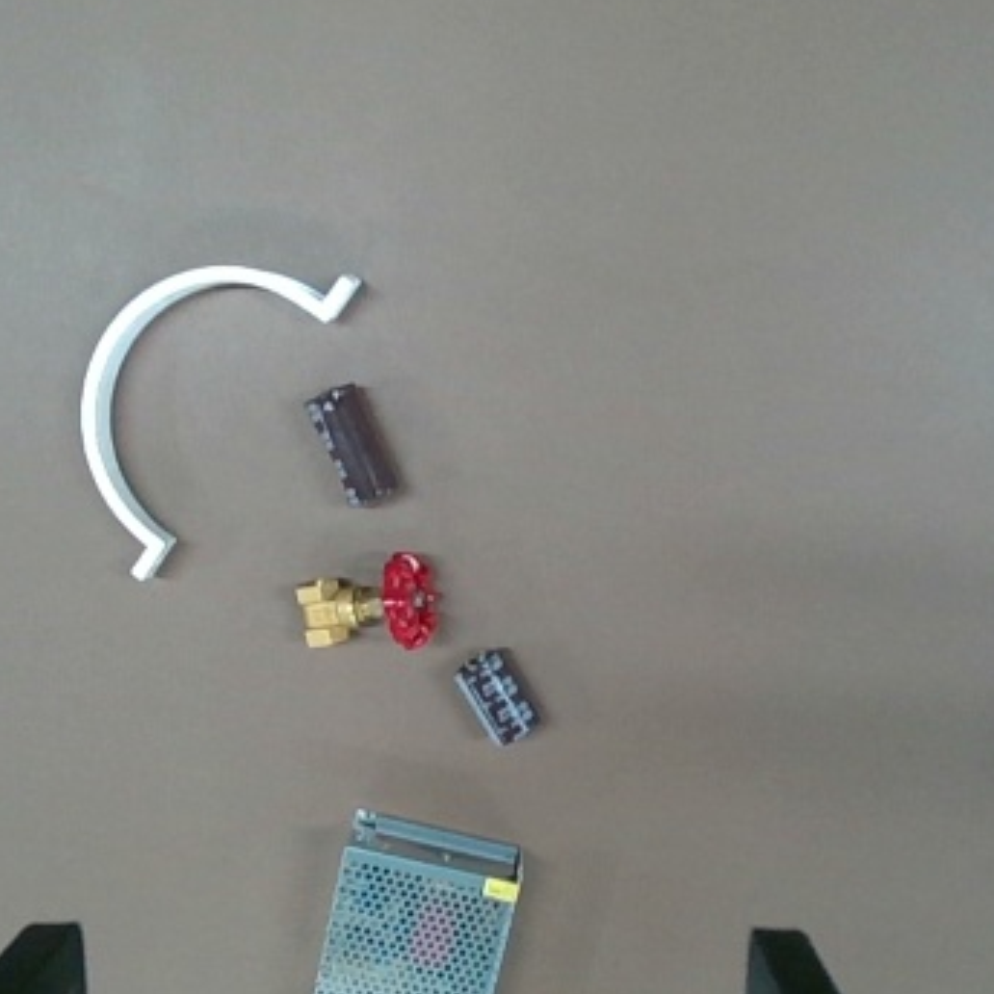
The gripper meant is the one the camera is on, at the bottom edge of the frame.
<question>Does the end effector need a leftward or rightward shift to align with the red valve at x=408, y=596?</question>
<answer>left</answer>
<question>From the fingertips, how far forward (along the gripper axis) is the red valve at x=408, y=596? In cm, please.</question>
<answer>I'd say 42.3 centimeters.</answer>
